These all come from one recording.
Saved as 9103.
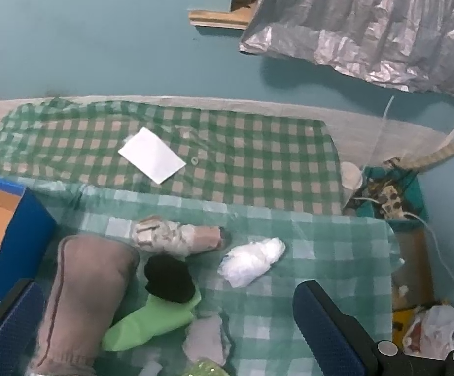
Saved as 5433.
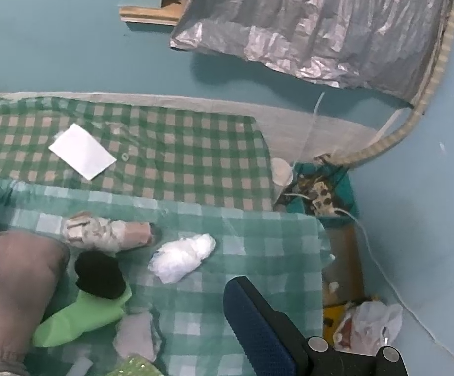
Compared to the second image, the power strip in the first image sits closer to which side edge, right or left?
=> right
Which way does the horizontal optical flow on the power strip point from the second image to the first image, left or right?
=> right
